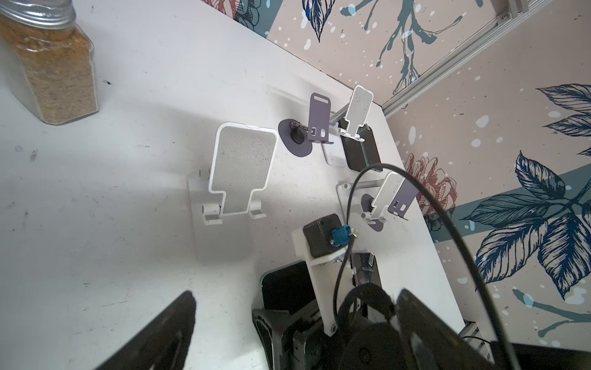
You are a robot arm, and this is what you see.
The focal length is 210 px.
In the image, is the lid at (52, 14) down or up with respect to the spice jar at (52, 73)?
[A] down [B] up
B
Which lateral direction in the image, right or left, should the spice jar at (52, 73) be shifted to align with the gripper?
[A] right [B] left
A
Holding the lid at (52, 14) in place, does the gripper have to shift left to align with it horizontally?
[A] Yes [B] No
A
